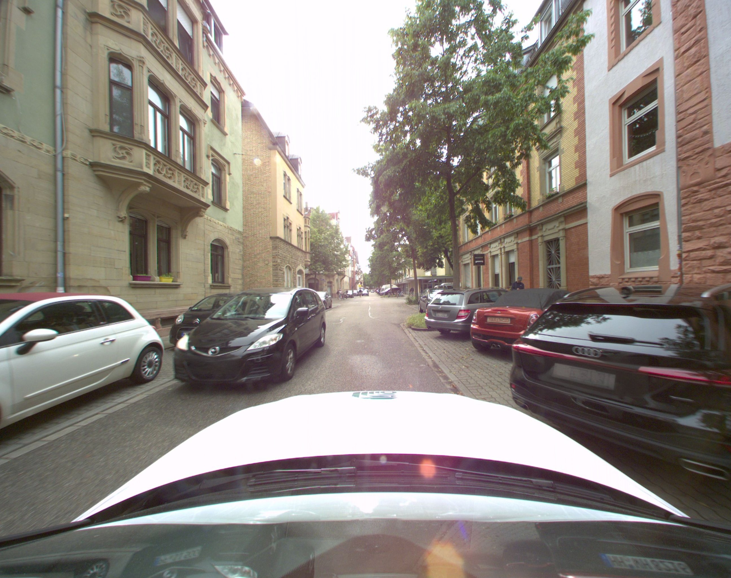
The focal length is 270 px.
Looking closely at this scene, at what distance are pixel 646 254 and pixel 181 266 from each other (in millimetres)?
15200

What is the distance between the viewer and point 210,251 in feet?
39.1

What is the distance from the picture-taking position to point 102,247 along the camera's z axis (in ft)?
22.6

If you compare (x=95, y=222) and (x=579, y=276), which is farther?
(x=579, y=276)

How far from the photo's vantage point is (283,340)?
450 centimetres

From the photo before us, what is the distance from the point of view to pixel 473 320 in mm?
6302

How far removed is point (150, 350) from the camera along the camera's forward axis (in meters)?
4.60

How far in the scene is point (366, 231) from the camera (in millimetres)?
26176

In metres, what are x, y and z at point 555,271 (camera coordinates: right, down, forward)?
(8.24, -0.72, 12.18)

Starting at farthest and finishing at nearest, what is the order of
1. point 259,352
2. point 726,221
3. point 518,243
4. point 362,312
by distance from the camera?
1. point 362,312
2. point 518,243
3. point 726,221
4. point 259,352

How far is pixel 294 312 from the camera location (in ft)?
20.9

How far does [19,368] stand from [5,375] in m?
0.13

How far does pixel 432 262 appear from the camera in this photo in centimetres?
3557

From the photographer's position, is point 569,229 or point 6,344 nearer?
point 6,344

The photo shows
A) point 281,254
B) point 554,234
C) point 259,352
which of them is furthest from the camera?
point 281,254

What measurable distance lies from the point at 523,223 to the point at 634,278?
656 centimetres

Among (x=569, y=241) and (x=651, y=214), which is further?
(x=569, y=241)

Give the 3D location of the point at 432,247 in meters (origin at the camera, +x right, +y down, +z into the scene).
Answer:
(7.52, -4.76, 33.11)

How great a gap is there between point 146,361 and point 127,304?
0.98 meters

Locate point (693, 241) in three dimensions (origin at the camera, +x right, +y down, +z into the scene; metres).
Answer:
(7.81, -1.10, 6.61)

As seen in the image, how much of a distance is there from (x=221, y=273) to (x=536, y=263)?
15284 millimetres

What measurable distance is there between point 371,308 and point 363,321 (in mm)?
7939

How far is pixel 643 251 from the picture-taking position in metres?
8.36
